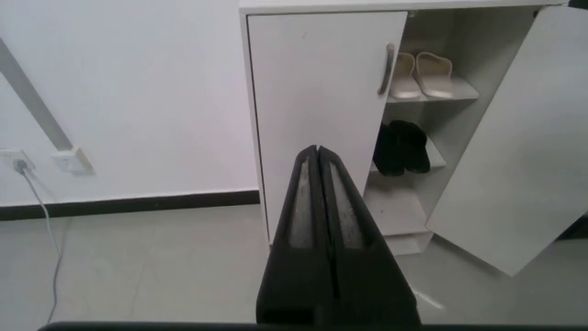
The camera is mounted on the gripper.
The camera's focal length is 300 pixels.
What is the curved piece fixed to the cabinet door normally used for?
Pulling the door open or shut
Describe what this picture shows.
A dark two-part gripper points towards a white cabinet with one door open, showing footwear on its shelves, beside a white wall with a socket and a cable above a pale floor.
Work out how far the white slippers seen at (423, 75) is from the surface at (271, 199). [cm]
That's roughly 42.6 cm.
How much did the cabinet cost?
The photo can't tell you what the cabinet cost.
